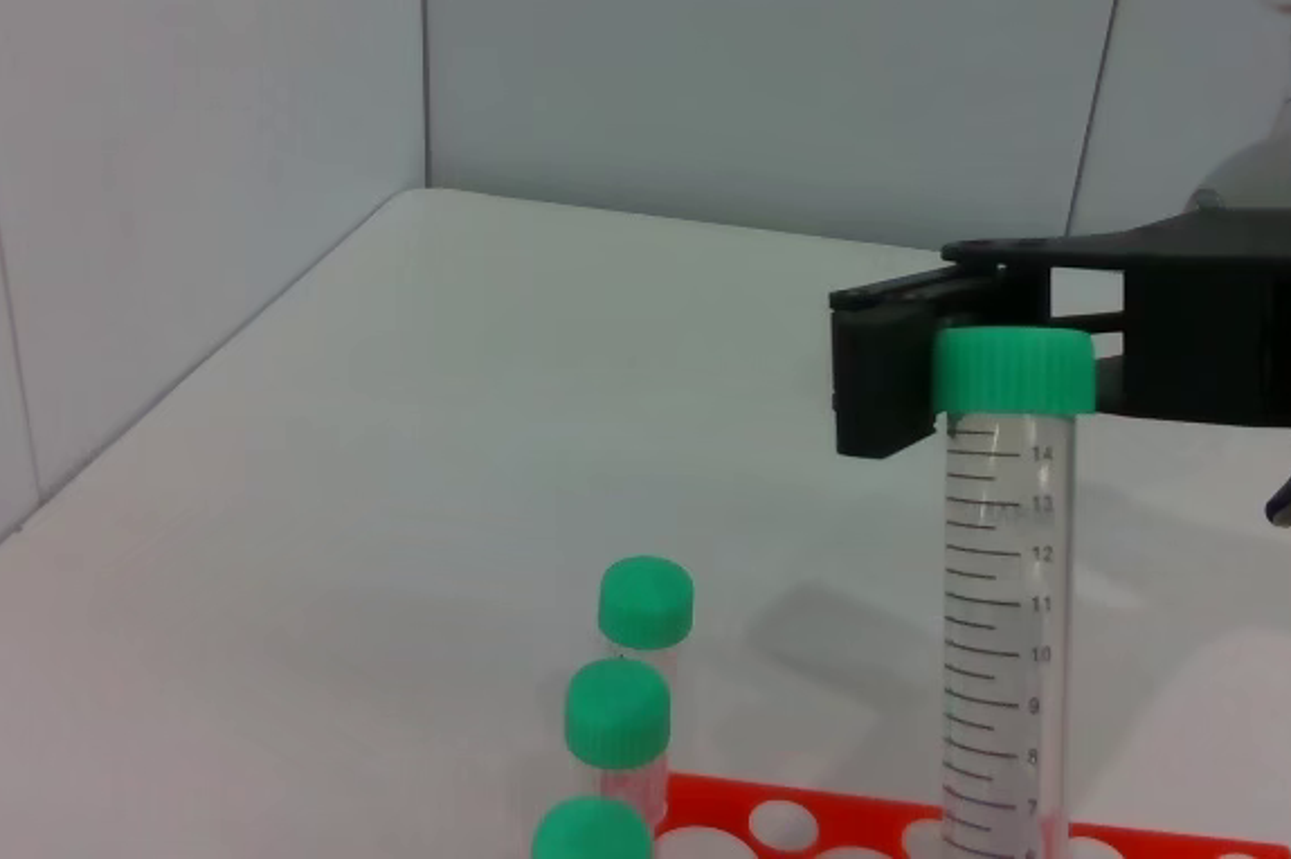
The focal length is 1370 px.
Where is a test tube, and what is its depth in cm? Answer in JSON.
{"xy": [619, 702], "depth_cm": 27.3}
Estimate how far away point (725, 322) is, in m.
0.70
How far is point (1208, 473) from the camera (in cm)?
60.5
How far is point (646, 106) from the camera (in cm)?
80.8
